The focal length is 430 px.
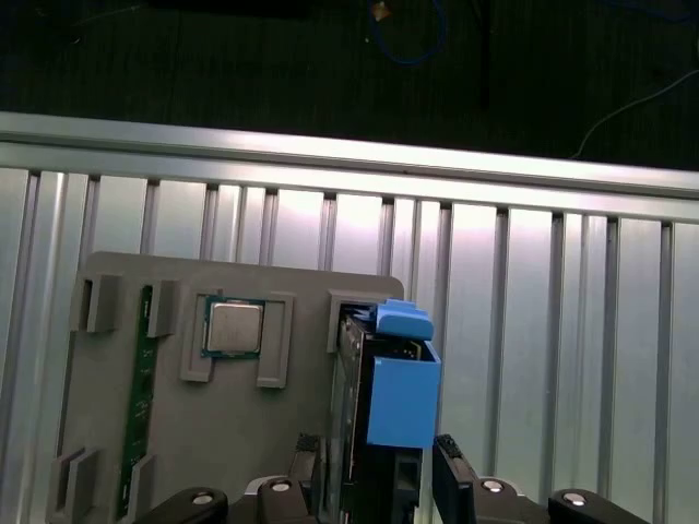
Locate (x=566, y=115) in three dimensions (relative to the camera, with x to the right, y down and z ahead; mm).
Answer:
(579, -406, 1147)

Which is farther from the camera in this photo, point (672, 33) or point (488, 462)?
point (672, 33)

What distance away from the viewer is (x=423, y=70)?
3.680 feet

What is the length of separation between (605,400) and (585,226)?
120 millimetres

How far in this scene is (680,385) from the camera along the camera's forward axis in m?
0.294

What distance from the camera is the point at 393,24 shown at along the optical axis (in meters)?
1.125

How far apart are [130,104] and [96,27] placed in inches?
8.63

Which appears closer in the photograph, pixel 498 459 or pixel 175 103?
pixel 498 459

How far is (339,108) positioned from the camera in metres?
1.105

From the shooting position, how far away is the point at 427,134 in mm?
1114

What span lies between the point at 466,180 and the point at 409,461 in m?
0.212

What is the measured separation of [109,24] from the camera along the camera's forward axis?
1.096 m

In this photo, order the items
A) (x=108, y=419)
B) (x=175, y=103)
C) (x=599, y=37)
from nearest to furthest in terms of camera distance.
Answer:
1. (x=108, y=419)
2. (x=175, y=103)
3. (x=599, y=37)

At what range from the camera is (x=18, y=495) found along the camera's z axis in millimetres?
271

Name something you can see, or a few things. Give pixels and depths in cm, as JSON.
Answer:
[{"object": "disk", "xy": [403, 399], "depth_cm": 13.0}, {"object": "green memory stick", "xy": [137, 405], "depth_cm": 25.3}]

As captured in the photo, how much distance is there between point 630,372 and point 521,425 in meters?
0.084

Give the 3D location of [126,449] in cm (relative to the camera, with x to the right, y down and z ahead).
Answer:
(-12.9, 10.5, 24.6)

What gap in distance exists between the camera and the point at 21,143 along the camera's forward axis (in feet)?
0.928
